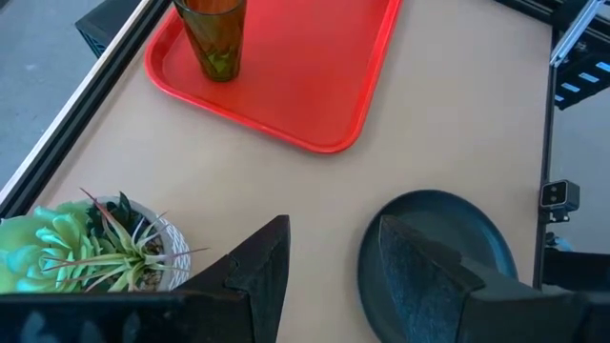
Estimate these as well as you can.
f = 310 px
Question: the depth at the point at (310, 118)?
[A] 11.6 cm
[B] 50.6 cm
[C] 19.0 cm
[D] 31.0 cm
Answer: [B]

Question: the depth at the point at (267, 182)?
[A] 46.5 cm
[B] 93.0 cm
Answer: [A]

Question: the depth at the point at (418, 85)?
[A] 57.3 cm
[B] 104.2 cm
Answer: [A]

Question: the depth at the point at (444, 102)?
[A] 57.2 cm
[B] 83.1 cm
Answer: [A]

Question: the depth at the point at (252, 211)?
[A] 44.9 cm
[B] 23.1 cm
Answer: [A]

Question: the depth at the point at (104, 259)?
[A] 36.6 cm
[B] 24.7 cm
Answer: [B]

